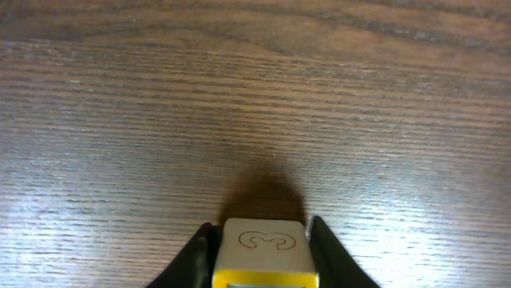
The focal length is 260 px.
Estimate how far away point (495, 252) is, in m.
0.109
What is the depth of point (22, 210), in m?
0.099
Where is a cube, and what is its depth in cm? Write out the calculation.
Pixel: (265, 257)
Endpoints: (218, 253), (310, 253)
Apparent size = 310 − 218 = 92 px
Actual size ≈ 2.9 cm
Depth = focal length × actual size ÷ apparent size = 260 × 2.9 ÷ 92 = 8.2 cm
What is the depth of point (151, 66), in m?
0.090
